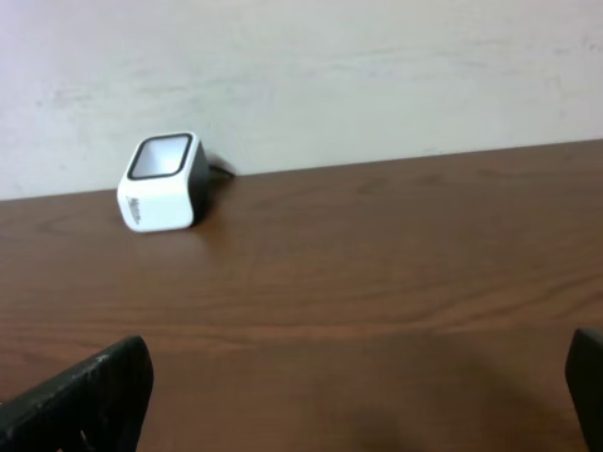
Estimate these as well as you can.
> Can you tell how far the white boxy plastic scanner is from the camera? Measure in inches.
18.3 inches
> If I wanted my jaws lined up with the white boxy plastic scanner, how far would I slide sideways? Measure in inches.
8.7 inches to the left
